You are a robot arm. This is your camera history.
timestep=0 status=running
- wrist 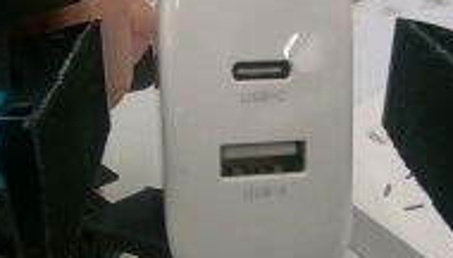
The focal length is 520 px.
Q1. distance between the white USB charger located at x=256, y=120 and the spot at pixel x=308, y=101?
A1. 0.9 centimetres

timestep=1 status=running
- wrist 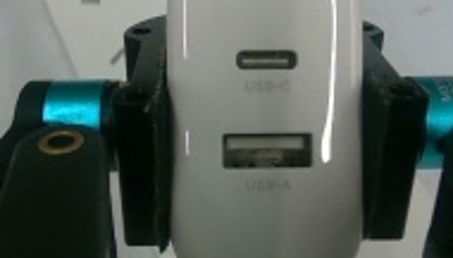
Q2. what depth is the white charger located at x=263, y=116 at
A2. 9.5 centimetres

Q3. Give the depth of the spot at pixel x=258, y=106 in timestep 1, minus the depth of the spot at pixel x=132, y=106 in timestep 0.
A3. -28.8 centimetres

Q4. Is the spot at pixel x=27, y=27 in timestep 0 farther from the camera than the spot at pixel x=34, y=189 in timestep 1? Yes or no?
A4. yes

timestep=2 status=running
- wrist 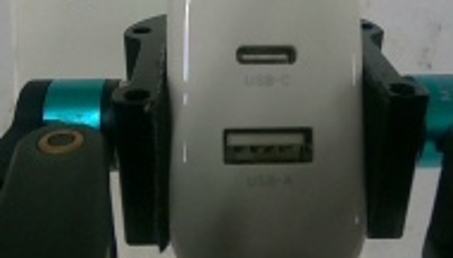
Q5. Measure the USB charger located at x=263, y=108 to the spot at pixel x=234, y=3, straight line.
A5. 1.9 centimetres

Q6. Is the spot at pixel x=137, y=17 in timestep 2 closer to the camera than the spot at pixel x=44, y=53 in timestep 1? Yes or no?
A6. yes

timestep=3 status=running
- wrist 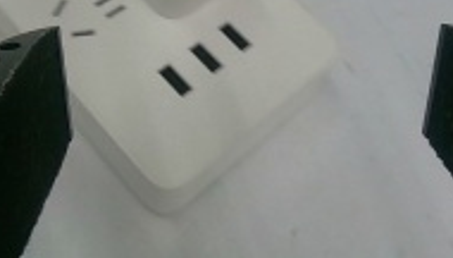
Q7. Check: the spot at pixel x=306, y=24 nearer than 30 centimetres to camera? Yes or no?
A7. yes

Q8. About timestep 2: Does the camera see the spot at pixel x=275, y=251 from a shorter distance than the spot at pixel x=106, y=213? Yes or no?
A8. no

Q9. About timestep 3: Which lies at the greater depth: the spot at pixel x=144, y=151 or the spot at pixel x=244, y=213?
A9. the spot at pixel x=244, y=213

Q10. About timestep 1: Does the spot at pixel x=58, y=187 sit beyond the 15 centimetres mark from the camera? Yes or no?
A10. no

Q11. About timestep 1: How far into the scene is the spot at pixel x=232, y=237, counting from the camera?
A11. 9.8 centimetres

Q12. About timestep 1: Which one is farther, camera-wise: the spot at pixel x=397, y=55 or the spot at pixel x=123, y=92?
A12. the spot at pixel x=397, y=55

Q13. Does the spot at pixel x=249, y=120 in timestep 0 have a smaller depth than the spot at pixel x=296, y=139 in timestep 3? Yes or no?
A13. yes

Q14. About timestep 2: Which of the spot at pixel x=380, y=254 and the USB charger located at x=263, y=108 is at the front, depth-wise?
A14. the USB charger located at x=263, y=108

